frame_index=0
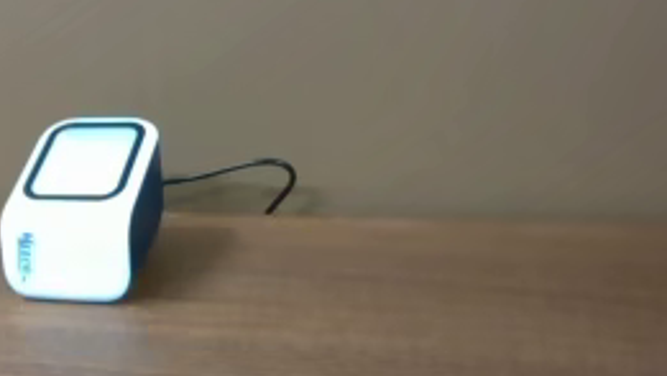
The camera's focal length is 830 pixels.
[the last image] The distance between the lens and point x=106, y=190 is 519 millimeters.
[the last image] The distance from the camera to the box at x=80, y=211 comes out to 505 millimeters.
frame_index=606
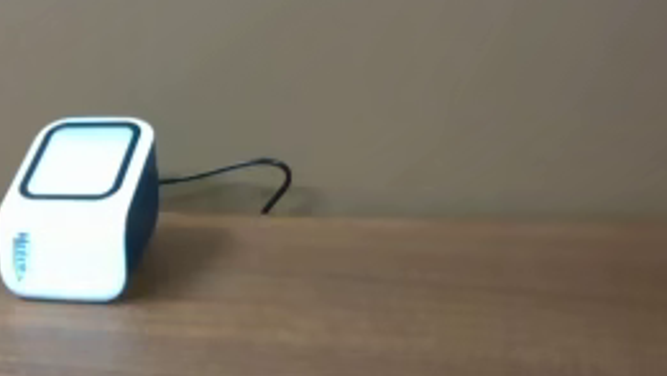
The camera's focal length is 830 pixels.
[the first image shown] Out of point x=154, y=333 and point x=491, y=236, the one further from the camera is point x=491, y=236.
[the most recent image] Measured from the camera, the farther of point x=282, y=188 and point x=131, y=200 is point x=282, y=188.
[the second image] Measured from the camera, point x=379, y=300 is 518 millimeters away.
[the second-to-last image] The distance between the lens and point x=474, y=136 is 615 millimeters.
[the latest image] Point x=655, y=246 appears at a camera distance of 583 millimeters.
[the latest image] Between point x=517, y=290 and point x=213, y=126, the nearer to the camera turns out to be point x=517, y=290.
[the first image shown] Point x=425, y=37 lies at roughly 592 millimeters from the camera.
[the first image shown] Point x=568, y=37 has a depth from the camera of 585 millimeters.
